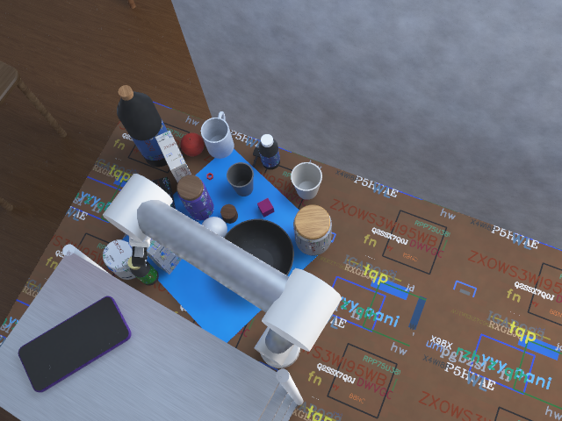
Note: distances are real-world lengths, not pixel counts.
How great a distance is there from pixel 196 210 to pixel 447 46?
71.3 cm

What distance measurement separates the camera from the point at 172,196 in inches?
62.73

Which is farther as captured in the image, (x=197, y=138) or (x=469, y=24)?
(x=197, y=138)

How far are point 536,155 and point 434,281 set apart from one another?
510 mm

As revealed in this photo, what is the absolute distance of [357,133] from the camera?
201.2 centimetres

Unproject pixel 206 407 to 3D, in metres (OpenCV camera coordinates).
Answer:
(-0.100, 0.266, 0.830)

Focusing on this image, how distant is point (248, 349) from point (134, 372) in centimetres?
62.6

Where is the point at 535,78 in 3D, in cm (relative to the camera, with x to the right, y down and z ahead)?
(58.4, -30.3, 141.2)

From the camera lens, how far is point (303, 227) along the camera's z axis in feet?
4.617

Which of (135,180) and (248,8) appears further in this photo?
(248,8)

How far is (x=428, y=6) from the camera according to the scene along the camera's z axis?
1.344 metres

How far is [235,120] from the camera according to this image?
232.1 centimetres

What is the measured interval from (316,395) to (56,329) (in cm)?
71.8

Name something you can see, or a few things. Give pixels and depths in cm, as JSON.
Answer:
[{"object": "jar", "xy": [313, 230], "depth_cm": 140.4}, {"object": "bottle", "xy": [141, 124], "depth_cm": 142.5}]

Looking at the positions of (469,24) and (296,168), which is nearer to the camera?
(469,24)

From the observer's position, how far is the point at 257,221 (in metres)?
1.494

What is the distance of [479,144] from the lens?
176.3cm

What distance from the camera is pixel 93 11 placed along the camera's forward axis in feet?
9.355
